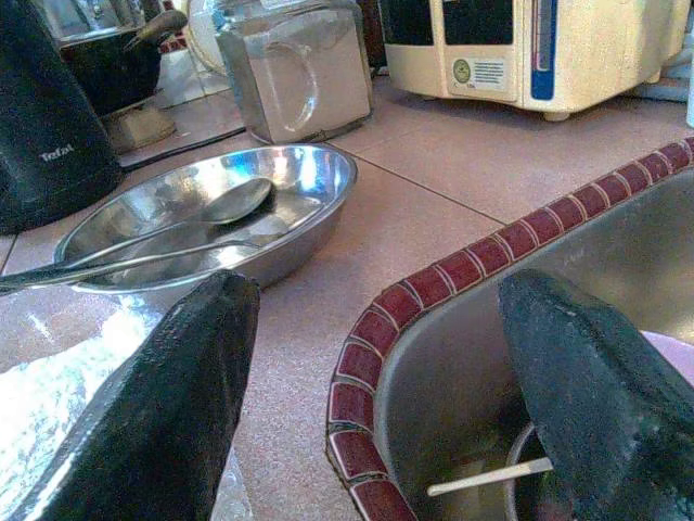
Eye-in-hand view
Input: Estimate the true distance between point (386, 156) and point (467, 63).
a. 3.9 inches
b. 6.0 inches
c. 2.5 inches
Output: a
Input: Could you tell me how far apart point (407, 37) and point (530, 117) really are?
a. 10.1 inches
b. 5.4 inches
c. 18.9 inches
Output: b
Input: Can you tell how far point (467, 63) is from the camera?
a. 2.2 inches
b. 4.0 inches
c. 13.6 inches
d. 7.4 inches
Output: c
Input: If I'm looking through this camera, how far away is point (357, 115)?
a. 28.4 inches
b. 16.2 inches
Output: b
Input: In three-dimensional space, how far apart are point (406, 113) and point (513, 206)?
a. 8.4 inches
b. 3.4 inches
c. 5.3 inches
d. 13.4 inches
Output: a
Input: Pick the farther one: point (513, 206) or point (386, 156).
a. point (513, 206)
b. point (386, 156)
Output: b
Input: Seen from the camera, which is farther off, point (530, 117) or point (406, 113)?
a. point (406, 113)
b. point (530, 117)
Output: a
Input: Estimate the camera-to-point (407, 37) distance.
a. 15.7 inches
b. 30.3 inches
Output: a
